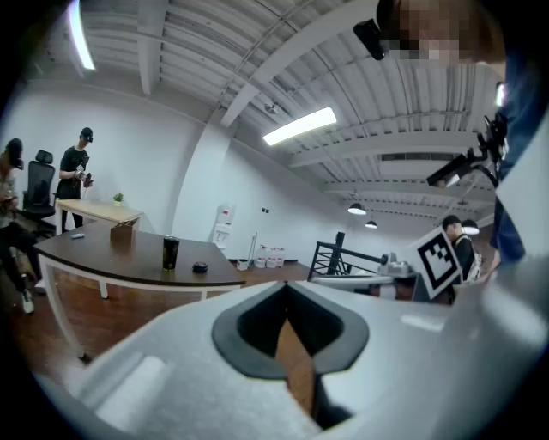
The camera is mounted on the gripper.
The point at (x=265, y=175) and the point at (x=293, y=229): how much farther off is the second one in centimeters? 79 centimeters
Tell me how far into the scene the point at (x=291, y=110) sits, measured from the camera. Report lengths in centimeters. 169 centimeters
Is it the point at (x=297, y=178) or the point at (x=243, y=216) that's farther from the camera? the point at (x=297, y=178)
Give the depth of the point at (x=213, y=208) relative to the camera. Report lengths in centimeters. 229 centimeters
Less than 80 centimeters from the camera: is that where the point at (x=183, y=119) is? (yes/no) no
